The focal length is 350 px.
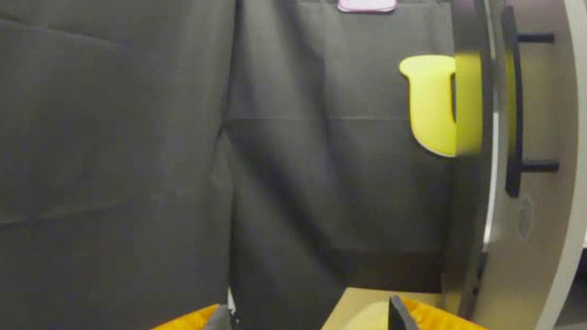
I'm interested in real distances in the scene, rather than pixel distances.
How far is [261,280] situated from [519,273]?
2.970ft

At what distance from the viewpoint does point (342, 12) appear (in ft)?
3.120

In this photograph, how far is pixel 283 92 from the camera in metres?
0.980

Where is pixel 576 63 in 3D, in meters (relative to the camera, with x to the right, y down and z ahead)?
(0.178, -0.067, 0.153)

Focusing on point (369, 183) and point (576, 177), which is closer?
point (576, 177)

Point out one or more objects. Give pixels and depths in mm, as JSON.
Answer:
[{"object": "black bar handle", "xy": [515, 102], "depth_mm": 202}]

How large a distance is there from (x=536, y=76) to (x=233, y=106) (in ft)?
2.871

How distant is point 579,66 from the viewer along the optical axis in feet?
0.498

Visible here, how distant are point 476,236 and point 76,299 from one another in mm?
750

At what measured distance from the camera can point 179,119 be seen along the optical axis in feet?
2.773

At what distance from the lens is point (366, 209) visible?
943mm

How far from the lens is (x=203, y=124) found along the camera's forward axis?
0.925 metres

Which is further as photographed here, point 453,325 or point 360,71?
point 360,71

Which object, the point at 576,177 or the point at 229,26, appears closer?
the point at 576,177

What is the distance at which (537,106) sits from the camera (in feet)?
0.779

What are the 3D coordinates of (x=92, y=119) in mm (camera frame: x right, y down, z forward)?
(-416, -97, 620)

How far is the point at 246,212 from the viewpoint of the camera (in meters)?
1.023

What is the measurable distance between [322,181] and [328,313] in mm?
507
